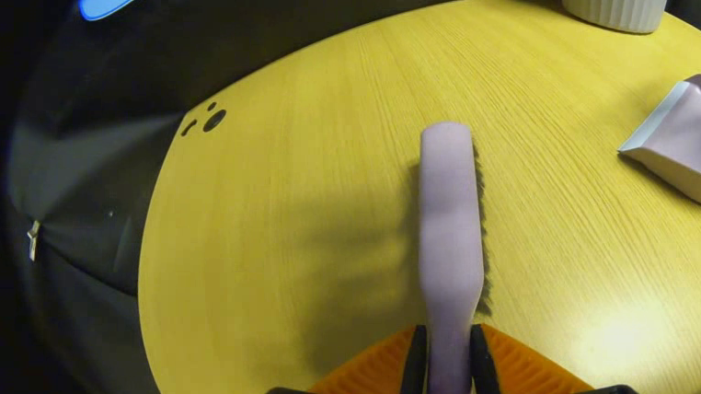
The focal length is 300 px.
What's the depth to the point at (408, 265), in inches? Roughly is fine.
8 inches
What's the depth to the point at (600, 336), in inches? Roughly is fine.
5 inches
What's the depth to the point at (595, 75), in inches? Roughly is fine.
8 inches
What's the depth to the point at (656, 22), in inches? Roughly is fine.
7 inches
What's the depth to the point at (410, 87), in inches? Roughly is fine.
12 inches
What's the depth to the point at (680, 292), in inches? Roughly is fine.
4 inches
